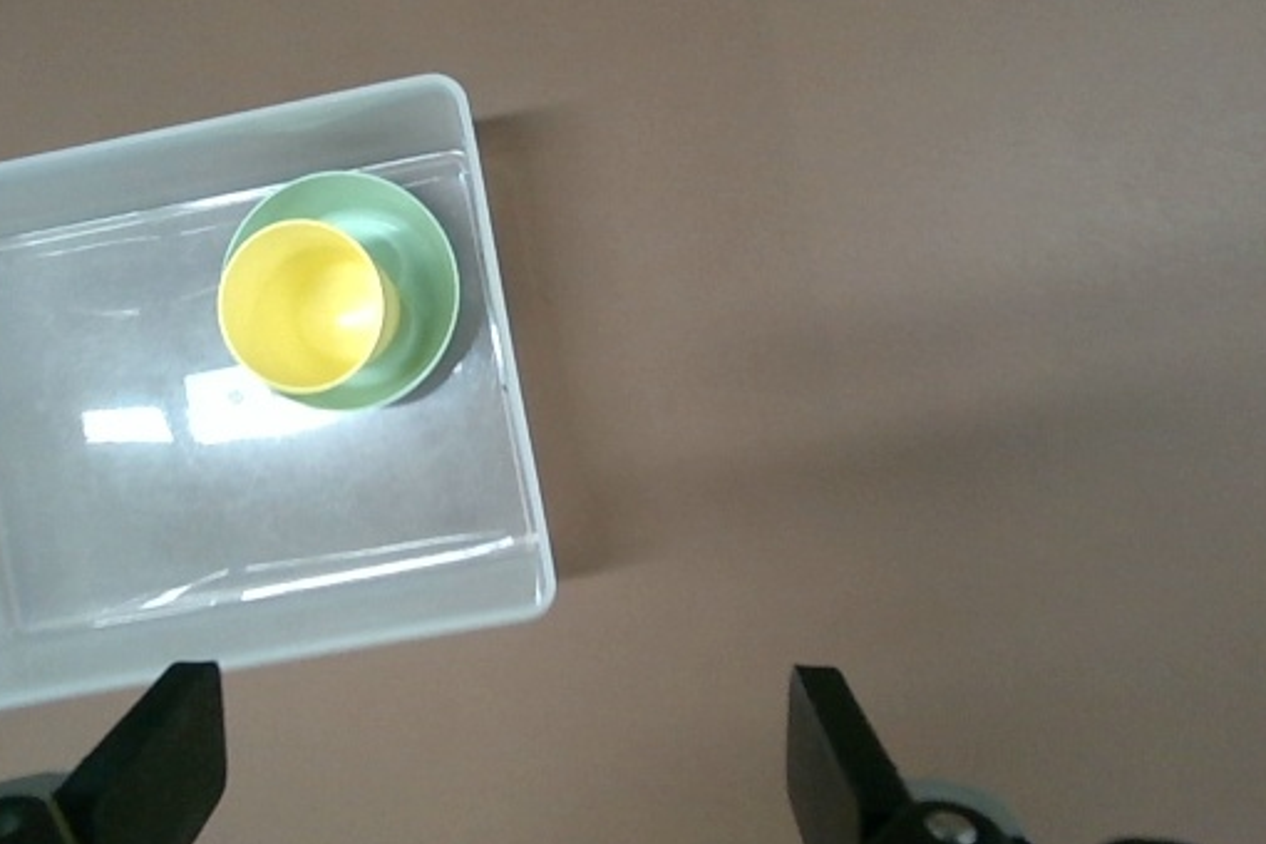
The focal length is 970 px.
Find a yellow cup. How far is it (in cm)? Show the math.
Pixel: (306, 306)
Edges: (241, 245), (362, 366)
Size in pixels = sqrt((362 - 241)^2 + (366 - 245)^2) = 171 px
Actual size ≈ 7.5 cm
Distance from the camera = focal length * actual size / size in pixels = 970 * 7.5 / 171 = 42.5 cm
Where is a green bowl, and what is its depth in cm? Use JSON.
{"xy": [368, 207], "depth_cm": 47.0}
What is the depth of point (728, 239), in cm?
50.6
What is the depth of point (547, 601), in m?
0.405
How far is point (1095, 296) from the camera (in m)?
0.501
